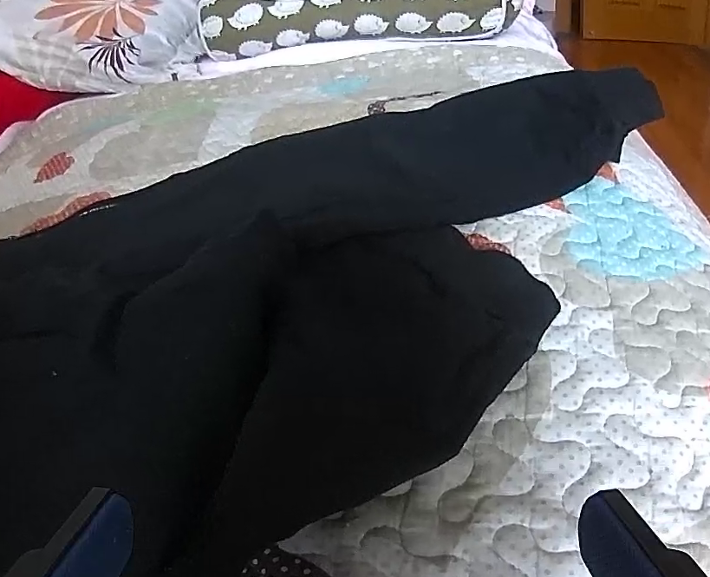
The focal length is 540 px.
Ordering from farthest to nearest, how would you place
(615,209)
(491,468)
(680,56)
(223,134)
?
(680,56), (223,134), (615,209), (491,468)

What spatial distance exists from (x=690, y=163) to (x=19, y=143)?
162.5 cm

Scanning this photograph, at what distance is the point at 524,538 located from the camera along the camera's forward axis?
0.521 feet

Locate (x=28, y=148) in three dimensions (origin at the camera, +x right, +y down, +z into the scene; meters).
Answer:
(-0.392, -0.178, 0.544)

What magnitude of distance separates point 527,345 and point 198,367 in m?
0.13

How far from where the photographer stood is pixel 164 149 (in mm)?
449

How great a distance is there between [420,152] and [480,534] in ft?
0.73

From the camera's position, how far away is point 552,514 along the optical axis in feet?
0.54

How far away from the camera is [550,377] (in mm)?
209

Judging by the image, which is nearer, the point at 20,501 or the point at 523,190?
the point at 20,501

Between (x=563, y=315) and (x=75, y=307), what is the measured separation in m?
0.23

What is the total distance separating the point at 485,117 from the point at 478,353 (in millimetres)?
169

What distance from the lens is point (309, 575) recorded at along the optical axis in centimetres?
15.9

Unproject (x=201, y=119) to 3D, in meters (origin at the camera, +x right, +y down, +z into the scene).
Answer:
(-0.146, -0.164, 0.481)

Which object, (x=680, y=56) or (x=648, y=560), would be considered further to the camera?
(x=680, y=56)

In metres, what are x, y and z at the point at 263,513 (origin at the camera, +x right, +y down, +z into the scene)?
(-0.030, 0.072, 0.160)

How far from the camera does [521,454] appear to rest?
18.4cm

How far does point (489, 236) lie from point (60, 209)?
35.6 cm

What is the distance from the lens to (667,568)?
2.70 inches

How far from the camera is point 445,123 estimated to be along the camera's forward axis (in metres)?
0.32

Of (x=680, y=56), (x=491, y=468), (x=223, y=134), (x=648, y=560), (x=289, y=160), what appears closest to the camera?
(x=648, y=560)

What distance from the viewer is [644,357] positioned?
209 mm
